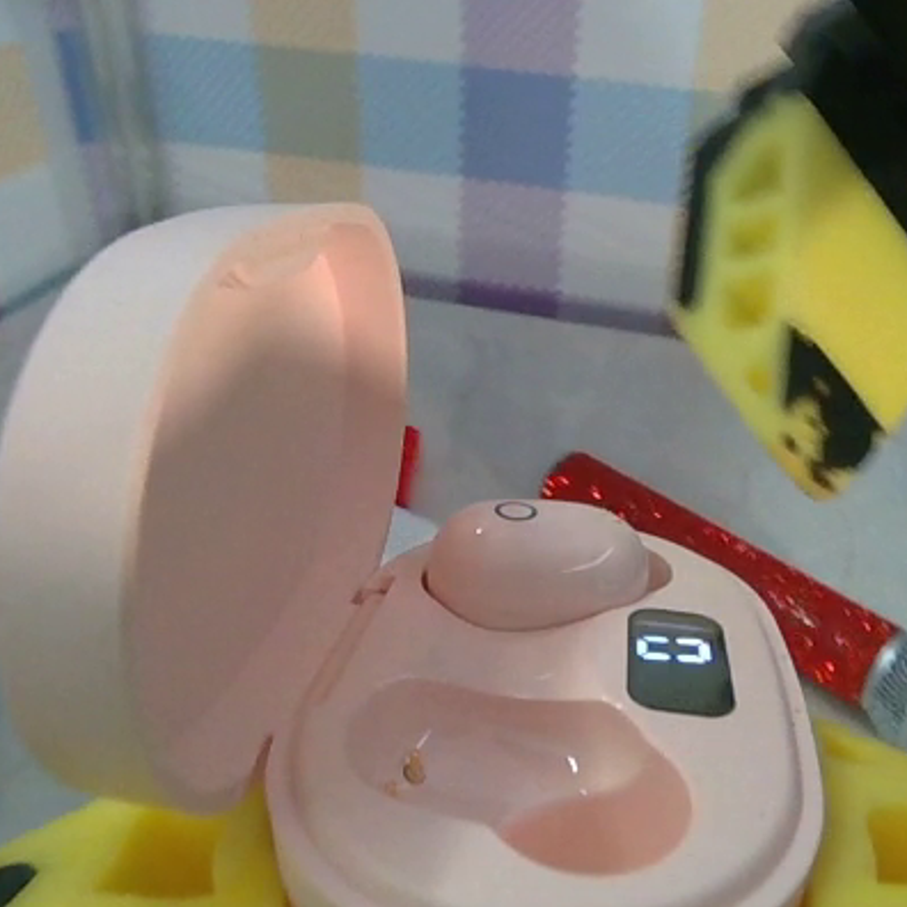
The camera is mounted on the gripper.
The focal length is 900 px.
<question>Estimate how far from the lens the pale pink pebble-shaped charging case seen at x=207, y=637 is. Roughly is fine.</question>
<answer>6 cm</answer>
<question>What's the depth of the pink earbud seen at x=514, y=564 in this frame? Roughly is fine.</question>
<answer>8 cm</answer>
